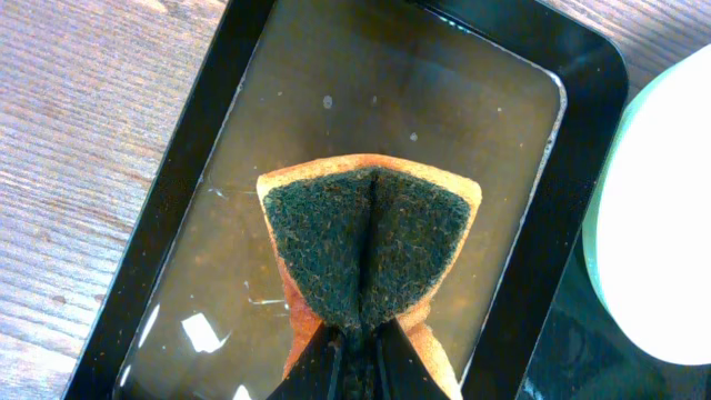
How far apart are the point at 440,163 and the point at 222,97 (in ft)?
0.39

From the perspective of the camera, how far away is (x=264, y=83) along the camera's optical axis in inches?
7.23

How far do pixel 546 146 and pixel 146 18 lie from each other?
0.23 metres

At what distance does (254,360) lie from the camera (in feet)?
0.62

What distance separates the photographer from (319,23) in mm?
187

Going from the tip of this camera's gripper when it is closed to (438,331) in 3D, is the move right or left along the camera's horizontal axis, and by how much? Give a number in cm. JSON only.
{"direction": "right", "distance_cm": 4.6}

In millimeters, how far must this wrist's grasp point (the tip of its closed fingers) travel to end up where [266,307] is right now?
107

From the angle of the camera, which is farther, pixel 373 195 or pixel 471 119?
pixel 471 119

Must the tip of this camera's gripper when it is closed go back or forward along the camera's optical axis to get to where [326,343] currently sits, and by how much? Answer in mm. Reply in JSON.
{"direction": "back", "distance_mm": 22}

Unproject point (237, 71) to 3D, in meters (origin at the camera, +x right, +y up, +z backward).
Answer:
(-0.059, 0.063, -0.175)

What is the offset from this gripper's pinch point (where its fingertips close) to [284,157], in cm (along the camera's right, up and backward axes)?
(-3.7, 5.7, -9.1)

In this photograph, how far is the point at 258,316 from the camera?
0.19m

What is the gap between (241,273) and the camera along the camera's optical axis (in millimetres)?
186

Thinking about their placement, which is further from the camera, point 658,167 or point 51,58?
point 658,167

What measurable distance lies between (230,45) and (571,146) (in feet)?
0.60

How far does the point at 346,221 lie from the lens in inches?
3.35

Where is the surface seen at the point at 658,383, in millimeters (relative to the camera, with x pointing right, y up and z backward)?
(191, -116, -227)

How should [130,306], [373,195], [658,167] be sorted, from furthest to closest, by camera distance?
[658,167]
[130,306]
[373,195]

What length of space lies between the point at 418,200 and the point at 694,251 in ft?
0.75

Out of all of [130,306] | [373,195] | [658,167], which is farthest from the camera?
[658,167]

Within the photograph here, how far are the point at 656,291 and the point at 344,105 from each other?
0.21 meters

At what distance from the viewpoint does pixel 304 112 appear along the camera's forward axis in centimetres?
18.7

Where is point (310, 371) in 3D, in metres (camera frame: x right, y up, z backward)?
(-0.008, -0.030, -0.062)

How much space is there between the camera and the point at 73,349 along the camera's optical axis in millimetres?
176

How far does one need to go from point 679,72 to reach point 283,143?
0.675 ft

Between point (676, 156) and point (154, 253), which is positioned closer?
point (154, 253)

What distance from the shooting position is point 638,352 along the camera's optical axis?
0.23 metres
